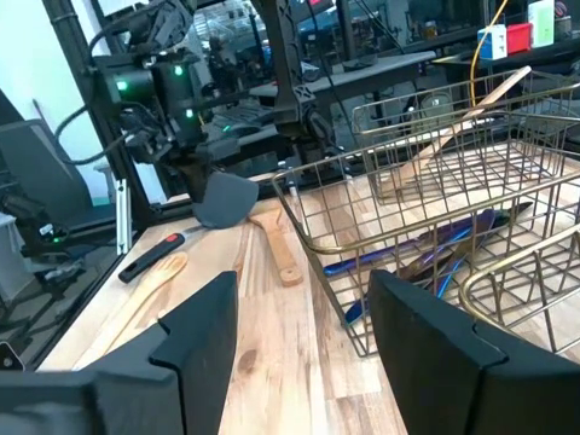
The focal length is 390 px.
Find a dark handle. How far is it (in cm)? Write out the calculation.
Pixel: (172, 242)
Opposite edges: (120, 279), (181, 235)
Apparent span = √((181 - 120)² + (279 - 235)²) = 75 px
Real span ≈ 11.8 cm
Depth = focal length × real span / apparent span = 390 × 11.8 / 75 = 61.4 cm
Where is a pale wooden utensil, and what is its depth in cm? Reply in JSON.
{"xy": [266, 219], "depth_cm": 65.3}
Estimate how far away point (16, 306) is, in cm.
280.0
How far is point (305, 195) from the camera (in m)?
0.725
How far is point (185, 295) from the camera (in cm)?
50.2
